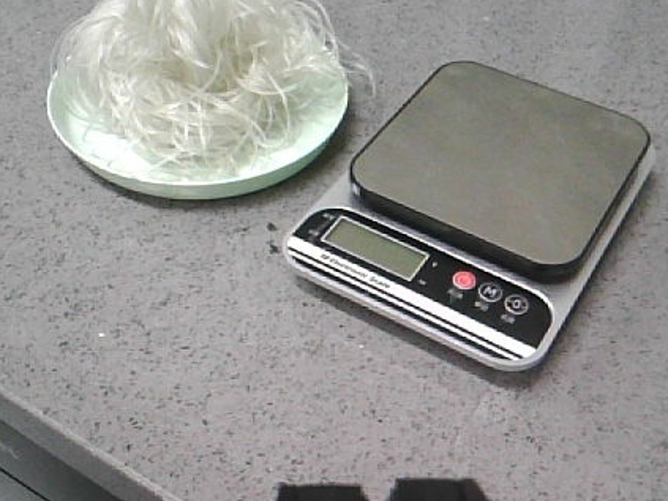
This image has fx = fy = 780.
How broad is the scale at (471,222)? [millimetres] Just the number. 142
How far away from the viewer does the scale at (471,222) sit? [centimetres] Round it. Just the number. 40
